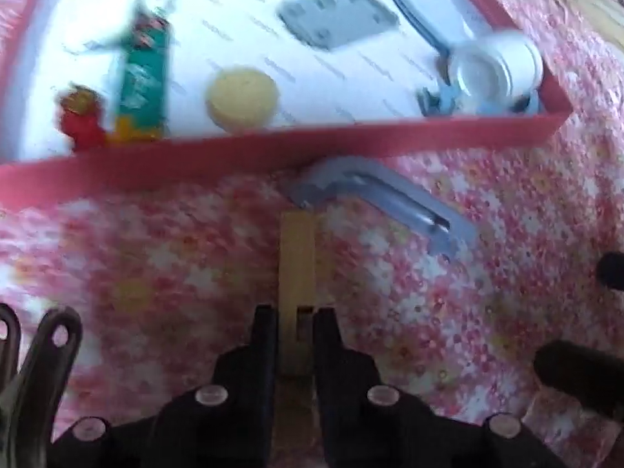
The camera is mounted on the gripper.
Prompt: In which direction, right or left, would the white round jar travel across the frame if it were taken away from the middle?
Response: Right

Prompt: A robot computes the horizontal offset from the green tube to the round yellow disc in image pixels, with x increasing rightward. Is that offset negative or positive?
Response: Positive

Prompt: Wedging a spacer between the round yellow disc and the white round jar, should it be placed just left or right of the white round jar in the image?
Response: Left

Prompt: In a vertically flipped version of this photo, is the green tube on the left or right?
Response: Left

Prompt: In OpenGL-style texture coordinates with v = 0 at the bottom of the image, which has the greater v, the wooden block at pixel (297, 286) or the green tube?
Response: The green tube

